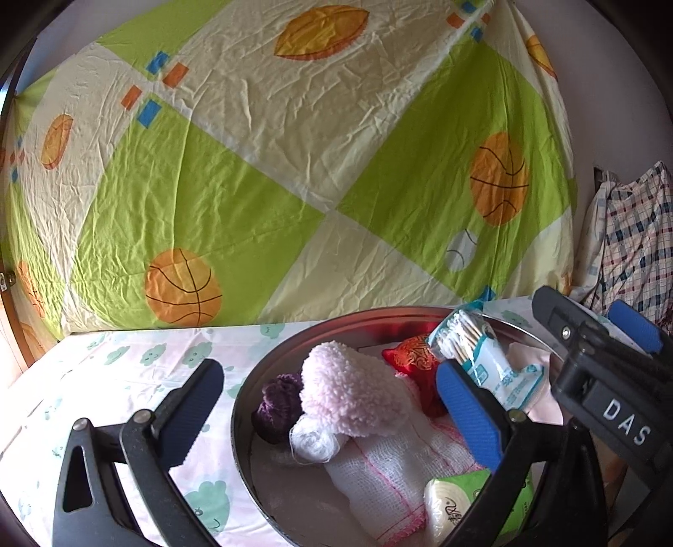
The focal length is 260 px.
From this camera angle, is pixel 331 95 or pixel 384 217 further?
pixel 384 217

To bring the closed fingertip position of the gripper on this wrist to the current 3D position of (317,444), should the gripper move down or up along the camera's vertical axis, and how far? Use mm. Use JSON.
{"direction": "down", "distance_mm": 59}

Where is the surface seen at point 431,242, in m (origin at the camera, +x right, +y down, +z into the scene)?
(0.162, -0.071, 0.381)

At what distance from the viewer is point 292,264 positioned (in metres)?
0.38

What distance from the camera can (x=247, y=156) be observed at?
0.30m

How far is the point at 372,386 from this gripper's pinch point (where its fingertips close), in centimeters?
3.8

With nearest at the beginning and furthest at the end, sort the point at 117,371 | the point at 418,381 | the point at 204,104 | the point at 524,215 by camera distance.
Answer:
1. the point at 418,381
2. the point at 204,104
3. the point at 117,371
4. the point at 524,215

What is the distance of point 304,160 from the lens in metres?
0.31

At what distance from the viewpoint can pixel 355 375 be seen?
0.15 metres

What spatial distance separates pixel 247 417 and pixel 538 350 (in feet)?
0.82

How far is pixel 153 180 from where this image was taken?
29.3cm

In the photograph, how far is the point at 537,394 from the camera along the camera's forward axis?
0.440 ft

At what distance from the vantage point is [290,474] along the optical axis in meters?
0.15

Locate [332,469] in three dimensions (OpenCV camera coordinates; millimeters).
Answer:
(2, 116, 135)

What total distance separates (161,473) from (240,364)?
29.2 centimetres

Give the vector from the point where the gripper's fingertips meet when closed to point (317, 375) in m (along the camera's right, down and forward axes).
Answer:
(-0.007, 0.018, 0.018)

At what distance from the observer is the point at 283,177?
1.036 feet

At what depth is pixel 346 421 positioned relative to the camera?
5.05 inches

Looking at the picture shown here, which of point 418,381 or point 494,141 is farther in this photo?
point 494,141

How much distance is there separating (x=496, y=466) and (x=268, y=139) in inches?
14.60

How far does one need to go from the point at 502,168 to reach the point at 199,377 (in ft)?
1.56

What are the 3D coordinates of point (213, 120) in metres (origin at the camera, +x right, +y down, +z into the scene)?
(-0.159, -0.230, 0.274)

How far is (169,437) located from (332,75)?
400 millimetres

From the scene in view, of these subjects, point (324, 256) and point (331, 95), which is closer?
point (331, 95)

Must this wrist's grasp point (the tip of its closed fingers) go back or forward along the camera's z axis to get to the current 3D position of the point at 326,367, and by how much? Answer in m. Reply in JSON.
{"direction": "forward", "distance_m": 0.022}

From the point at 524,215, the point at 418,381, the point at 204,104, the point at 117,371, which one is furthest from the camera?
the point at 524,215

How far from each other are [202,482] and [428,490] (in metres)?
0.17
